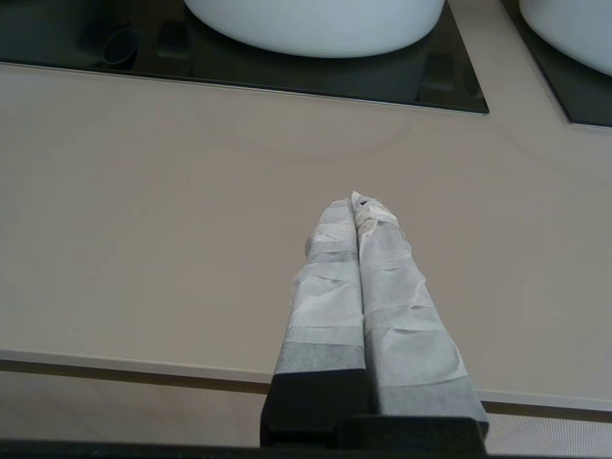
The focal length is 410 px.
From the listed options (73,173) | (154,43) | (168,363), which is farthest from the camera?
(154,43)

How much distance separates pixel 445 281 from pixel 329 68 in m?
0.261

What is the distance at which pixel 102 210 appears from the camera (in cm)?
30.0

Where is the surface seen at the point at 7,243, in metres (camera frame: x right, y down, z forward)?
(-0.199, 0.010, 0.279)

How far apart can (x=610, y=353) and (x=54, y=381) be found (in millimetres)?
331

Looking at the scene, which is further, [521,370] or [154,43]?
[154,43]

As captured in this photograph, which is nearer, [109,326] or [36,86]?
[109,326]

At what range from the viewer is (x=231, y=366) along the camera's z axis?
0.234 metres

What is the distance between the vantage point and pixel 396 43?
430mm

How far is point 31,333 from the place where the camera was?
9.49 inches

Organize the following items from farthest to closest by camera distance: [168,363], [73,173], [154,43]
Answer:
[154,43], [73,173], [168,363]

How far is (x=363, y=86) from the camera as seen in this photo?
0.407 metres

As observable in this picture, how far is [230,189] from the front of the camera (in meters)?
0.317

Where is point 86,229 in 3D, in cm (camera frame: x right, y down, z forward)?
(-15.2, 0.0, 28.9)

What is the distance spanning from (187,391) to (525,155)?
1.078 ft

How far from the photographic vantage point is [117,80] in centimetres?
39.6

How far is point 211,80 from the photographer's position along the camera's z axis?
0.402m

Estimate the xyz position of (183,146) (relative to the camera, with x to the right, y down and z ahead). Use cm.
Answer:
(-10.1, -6.9, 34.4)

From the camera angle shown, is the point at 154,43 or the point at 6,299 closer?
the point at 6,299

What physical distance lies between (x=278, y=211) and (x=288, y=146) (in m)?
0.071

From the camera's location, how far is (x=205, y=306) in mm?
256

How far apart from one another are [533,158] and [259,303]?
0.889 ft

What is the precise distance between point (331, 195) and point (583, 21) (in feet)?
1.110
